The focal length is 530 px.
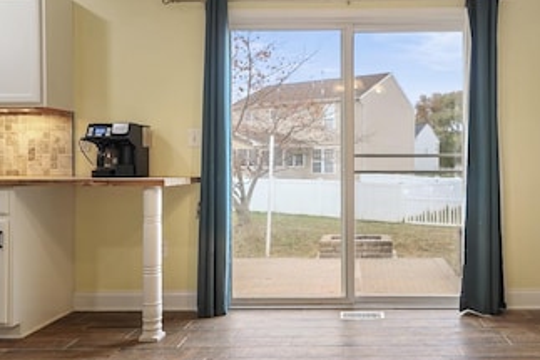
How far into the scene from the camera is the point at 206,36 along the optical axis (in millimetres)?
3693

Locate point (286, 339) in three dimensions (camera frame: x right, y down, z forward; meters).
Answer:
(0.12, 0.92, 3.15)

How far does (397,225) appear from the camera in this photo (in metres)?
3.70

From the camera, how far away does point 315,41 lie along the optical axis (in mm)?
3739

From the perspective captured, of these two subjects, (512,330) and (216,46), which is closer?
(512,330)

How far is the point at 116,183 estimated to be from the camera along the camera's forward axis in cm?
320

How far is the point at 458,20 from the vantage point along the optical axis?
11.5ft

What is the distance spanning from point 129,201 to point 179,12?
1.37 m

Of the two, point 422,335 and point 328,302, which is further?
point 328,302

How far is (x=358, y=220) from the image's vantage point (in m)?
3.75

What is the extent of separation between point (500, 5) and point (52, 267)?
347 cm

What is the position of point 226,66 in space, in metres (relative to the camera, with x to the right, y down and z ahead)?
(-0.28, -0.78, 3.67)

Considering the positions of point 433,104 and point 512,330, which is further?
point 433,104

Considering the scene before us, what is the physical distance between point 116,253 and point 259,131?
1311 millimetres

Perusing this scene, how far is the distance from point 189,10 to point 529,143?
2546mm

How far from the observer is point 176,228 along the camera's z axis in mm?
3890

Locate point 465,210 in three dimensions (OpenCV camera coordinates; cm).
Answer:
(134, 21, 345)

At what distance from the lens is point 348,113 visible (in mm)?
3707

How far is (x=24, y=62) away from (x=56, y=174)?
30.4 inches

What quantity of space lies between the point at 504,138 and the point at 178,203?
7.61 ft

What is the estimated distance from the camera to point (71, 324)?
3699 mm
